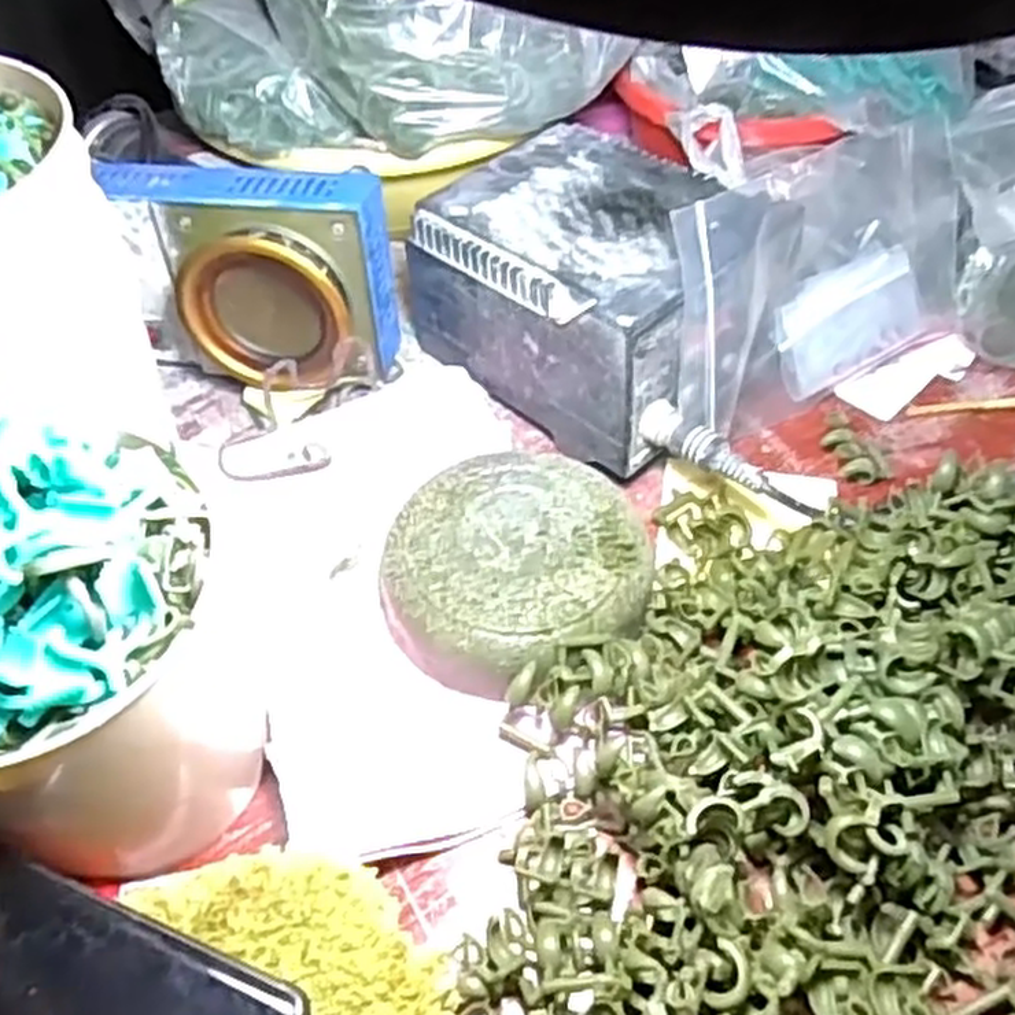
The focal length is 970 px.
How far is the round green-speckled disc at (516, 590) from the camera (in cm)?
38.9
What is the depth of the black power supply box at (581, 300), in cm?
45.2
